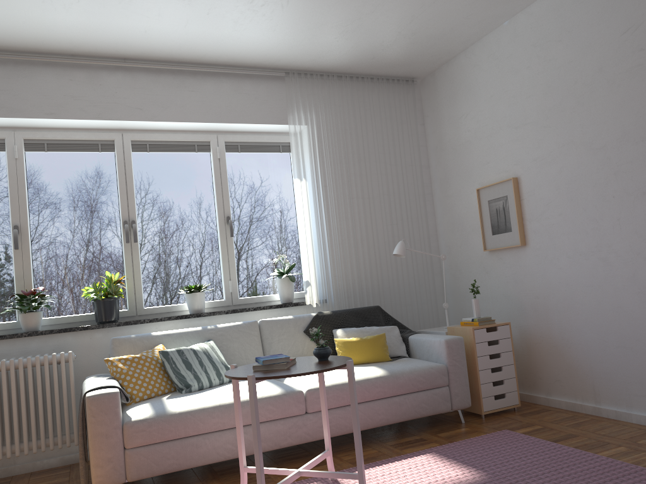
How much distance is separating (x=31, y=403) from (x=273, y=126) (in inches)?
109

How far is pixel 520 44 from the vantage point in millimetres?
4152

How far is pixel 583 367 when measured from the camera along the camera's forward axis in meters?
3.82

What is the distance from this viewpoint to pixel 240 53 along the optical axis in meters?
4.34

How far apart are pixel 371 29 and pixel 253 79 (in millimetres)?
1097

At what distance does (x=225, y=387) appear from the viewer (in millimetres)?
3525

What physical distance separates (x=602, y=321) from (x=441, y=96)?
2452 mm

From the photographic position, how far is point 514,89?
423cm

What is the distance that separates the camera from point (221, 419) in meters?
3.18

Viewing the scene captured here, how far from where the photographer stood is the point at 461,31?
4.35m

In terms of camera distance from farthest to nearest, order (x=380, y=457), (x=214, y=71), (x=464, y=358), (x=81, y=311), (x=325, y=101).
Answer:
(x=325, y=101)
(x=214, y=71)
(x=81, y=311)
(x=464, y=358)
(x=380, y=457)

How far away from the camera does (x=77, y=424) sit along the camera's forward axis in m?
3.72

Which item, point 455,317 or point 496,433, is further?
point 455,317

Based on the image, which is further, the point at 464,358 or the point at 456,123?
the point at 456,123

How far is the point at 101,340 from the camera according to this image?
4027 millimetres

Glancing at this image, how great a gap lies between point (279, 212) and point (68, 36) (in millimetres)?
2090

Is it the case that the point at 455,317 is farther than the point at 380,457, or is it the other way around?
the point at 455,317

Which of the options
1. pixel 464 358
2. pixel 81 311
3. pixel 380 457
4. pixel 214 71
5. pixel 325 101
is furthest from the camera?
pixel 325 101

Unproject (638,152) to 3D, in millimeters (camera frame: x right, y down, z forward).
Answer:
(1885, -592, 3345)

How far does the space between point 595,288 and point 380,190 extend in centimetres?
199

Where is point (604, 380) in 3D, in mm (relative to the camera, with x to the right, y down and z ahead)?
(1846, 850, 3674)

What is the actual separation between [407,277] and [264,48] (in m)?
2.27

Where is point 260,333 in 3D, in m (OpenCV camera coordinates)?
(-0.47, 0.61, 4.20)
